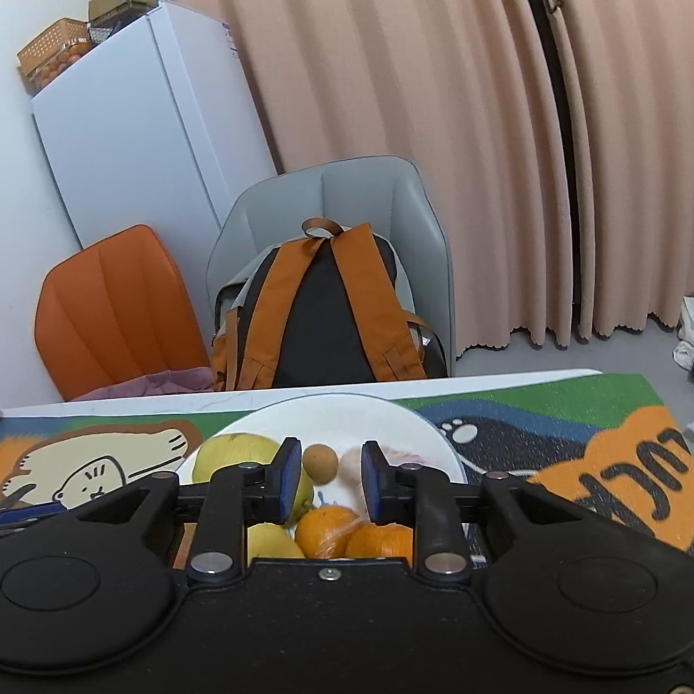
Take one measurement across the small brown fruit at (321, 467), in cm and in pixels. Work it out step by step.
Real size ≈ 2.8 cm
Edge pixels: (314, 444), (327, 483)
Size in the image = √((327 − 314)² + (483 − 444)²) = 41 px
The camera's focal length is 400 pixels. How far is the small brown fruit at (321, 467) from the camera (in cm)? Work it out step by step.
Distance from the camera = focal length × real size ÷ size in the image = 400 × 2.8 ÷ 41 = 27.3 cm
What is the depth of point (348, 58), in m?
1.017
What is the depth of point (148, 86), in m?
0.741
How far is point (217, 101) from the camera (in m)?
0.869
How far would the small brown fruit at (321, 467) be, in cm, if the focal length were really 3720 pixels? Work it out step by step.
Distance from the camera = focal length × real size ÷ size in the image = 3720 × 2.8 ÷ 41 = 254.0 cm
